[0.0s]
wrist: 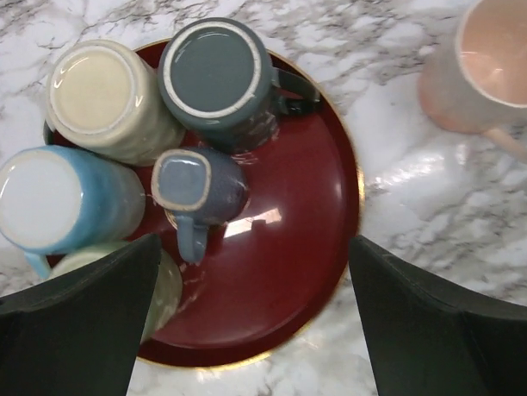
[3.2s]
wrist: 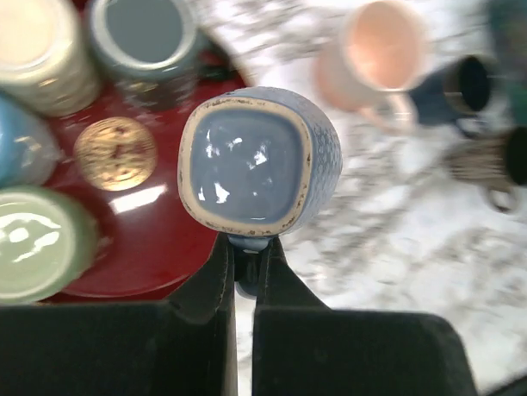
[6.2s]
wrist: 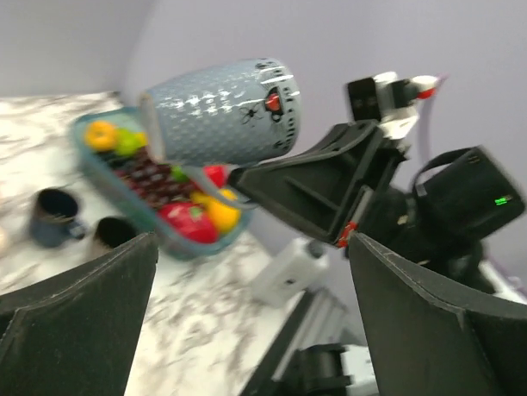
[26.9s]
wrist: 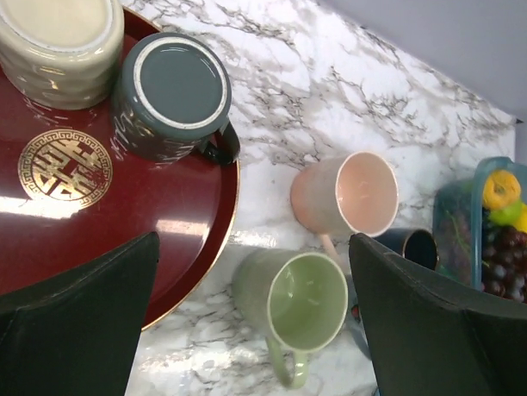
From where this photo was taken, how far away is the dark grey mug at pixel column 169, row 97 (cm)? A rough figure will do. 25
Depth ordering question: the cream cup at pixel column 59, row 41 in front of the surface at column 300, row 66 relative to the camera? yes
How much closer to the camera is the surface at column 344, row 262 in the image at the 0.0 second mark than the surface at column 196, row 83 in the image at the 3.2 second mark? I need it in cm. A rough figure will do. 5
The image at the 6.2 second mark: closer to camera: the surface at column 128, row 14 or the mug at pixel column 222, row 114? mug at pixel column 222, row 114
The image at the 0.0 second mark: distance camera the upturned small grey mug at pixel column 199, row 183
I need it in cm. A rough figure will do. 23
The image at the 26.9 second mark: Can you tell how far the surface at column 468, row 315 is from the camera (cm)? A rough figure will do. 6
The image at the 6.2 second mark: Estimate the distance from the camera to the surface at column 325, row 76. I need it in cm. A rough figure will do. 68
